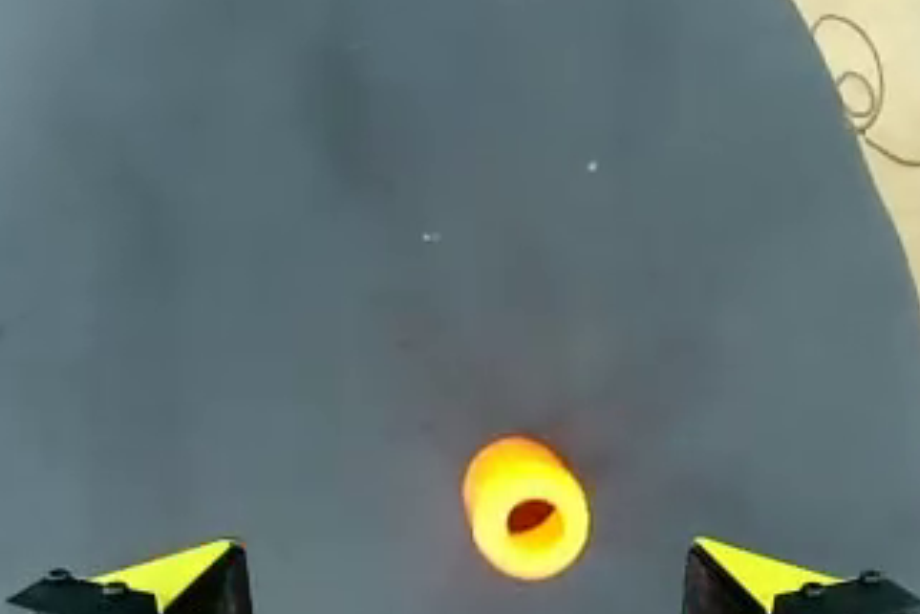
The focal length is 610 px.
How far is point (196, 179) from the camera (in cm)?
19.0
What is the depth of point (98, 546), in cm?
17.8
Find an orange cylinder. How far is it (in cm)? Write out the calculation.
Location: (525, 500)
Endpoints: (476, 545), (570, 474)
Size in the image = √((570 - 476)² + (545 - 474)²) = 118 px
Actual size ≈ 2.8 cm
Depth = focal length · actual size / size in the image = 610 · 2.8 / 118 = 14.5 cm
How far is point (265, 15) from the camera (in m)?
0.20
